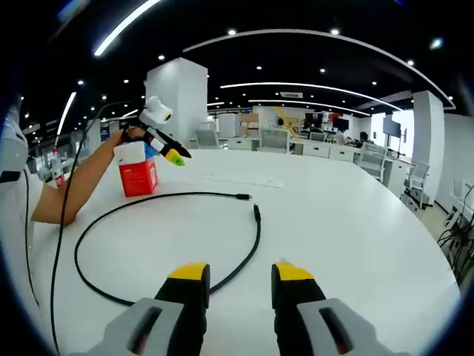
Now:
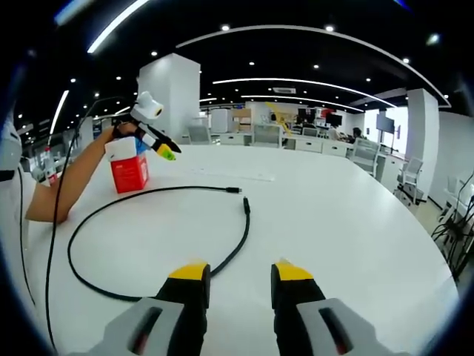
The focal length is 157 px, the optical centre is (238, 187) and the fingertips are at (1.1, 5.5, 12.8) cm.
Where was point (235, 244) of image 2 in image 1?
[246, 253]
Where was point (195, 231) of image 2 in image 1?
[205, 239]
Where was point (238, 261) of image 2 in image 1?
[248, 271]
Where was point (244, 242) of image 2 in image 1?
[254, 250]
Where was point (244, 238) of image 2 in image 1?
[255, 247]
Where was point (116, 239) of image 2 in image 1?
[123, 243]
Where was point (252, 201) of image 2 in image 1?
[262, 208]
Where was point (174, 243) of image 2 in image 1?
[183, 250]
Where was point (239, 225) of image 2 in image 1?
[249, 233]
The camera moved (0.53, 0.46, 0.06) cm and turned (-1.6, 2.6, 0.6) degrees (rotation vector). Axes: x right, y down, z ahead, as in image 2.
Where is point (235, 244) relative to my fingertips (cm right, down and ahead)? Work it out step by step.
Match in image 1: (246, 253)
Lens distortion: small
Without the rotation = (246, 253) rotated by (1.6, -2.6, -0.6) degrees = (239, 248)
Disparity in x = 239 - 235 = 4 px, too small to triangulate
Depth by eye ≈ 20.3 cm
Right of the camera ≈ -0.4 cm
Down from the camera ≈ 7.7 cm
Offset = (right, down, depth) - fingertips = (-0.4, 7.7, 20.3) - (1.1, 5.5, 12.8) = (-1.5, 2.2, 7.5) cm
Between the fingers? no
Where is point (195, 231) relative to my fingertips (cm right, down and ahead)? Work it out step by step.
Match in image 1: (205, 239)
Lens distortion: small
Without the rotation = (205, 239) rotated by (1.6, -2.6, -0.6) degrees = (198, 235)
Disparity in y = 235 - 231 = 4 px, too small to triangulate
Depth by eye ≈ 22.6 cm
Right of the camera ≈ -6.5 cm
Down from the camera ≈ 6.7 cm
Offset = (right, down, depth) - fingertips = (-6.5, 6.7, 22.6) - (1.1, 5.5, 12.8) = (-7.6, 1.2, 9.8) cm
Between the fingers? no
